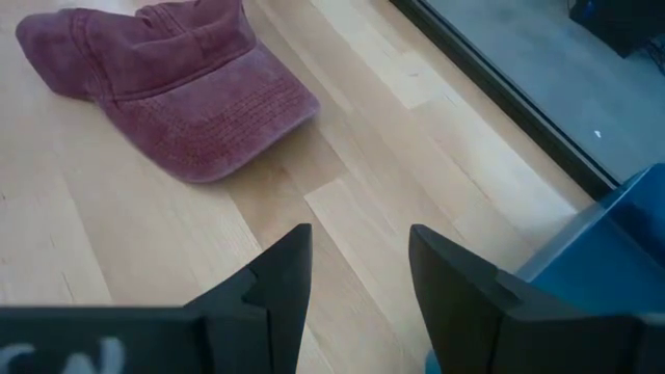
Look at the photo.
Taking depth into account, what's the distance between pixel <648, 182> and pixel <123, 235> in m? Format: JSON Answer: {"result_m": 0.412}
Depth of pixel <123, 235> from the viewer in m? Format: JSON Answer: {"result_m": 0.229}
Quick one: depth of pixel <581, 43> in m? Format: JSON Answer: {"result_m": 1.915}
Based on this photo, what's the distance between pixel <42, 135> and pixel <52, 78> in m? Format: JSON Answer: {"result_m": 0.044}
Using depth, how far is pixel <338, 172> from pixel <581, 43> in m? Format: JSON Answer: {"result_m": 2.314}
